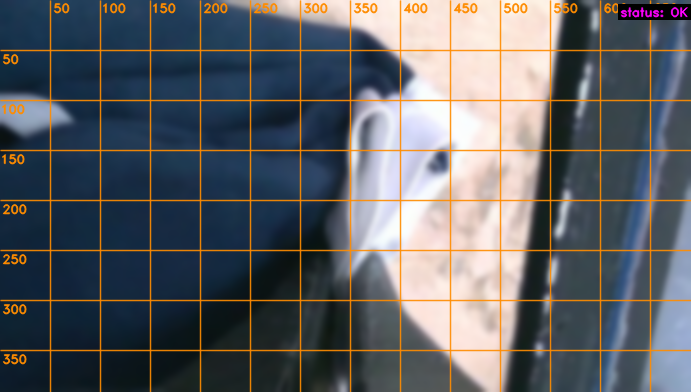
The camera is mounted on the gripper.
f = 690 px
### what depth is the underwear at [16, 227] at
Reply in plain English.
About 9.6 cm from the camera.

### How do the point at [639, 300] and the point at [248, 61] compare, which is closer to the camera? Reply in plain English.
Pretty sure it's the point at [248, 61].

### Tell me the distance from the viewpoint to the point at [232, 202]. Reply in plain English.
Estimated at 11.5 cm.

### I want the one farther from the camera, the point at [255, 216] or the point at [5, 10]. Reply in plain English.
The point at [255, 216], it's more distant.

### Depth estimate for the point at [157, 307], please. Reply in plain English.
11.2 cm, roughly.

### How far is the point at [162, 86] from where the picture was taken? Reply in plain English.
Estimated at 11.5 cm.

